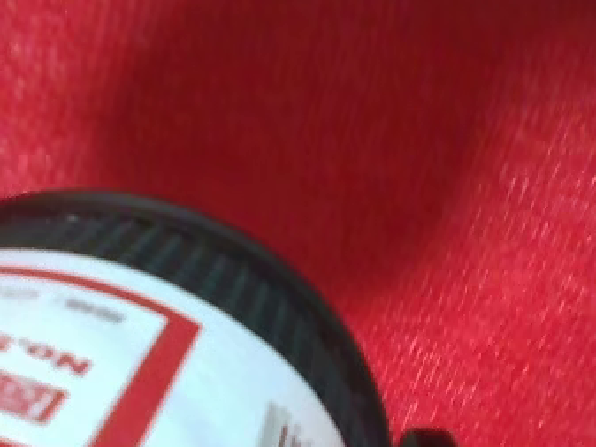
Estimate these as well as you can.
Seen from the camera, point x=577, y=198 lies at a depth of 224 millimetres.
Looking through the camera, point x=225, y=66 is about 213 millimetres away.
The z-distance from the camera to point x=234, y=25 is 210 millimetres.
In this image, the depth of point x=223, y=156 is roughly 219 millimetres.
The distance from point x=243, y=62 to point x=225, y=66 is 4 millimetres.
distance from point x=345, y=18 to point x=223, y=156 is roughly 37 millimetres
